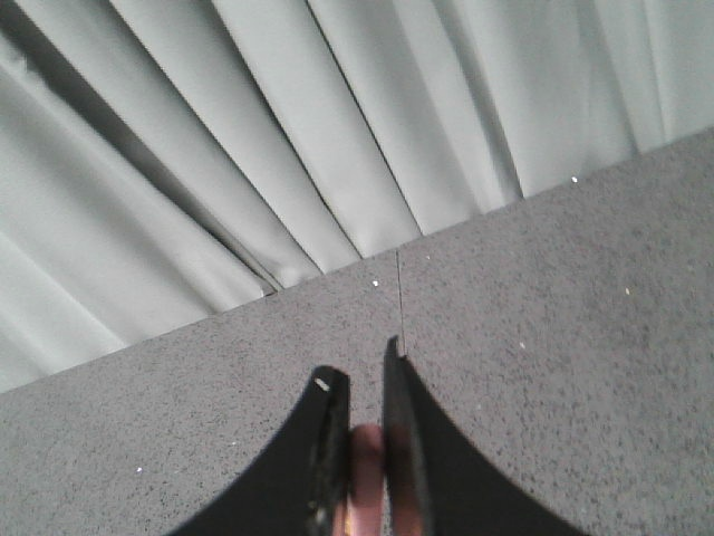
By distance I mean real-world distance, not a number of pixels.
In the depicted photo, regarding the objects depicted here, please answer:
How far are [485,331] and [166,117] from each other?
1.112 ft

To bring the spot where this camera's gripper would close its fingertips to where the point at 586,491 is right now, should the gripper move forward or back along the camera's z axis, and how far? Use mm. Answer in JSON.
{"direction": "forward", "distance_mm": 187}

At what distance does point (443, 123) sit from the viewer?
0.52 m

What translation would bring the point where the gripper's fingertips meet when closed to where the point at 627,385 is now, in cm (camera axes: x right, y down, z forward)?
(16.7, 4.9, 22.7)

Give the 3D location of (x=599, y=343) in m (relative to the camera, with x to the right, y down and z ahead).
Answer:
(0.168, 0.060, 0.378)

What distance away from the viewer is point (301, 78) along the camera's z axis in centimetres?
48.6

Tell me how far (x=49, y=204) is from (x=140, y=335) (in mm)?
189

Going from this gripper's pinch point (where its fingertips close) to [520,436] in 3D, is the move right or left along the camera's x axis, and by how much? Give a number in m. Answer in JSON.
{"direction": "right", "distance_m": 0.102}

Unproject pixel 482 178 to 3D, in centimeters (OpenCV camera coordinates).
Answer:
(12.9, -7.7, 54.9)

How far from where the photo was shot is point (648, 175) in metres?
0.50

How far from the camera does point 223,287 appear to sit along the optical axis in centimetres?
63.1

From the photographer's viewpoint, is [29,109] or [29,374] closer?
[29,109]

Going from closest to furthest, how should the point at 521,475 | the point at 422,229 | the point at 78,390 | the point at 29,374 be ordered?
the point at 521,475, the point at 422,229, the point at 78,390, the point at 29,374

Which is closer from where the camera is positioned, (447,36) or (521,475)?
(521,475)

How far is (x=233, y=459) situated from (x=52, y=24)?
1.252 feet

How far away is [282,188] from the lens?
0.55 meters

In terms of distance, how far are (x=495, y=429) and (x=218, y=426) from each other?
0.817 ft

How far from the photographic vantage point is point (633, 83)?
19.61 inches

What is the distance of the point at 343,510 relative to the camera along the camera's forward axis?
65mm

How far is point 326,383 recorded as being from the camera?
0.10 meters

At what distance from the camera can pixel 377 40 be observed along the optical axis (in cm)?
47.3

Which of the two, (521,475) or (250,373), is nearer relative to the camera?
(521,475)

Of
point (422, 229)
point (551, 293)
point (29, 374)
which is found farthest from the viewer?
point (29, 374)

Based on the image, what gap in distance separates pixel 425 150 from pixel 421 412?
46.0 centimetres

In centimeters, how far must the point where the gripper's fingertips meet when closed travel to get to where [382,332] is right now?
37.5

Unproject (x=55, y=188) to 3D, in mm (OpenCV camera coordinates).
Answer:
(-297, -67, 552)

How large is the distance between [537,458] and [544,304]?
0.13 m
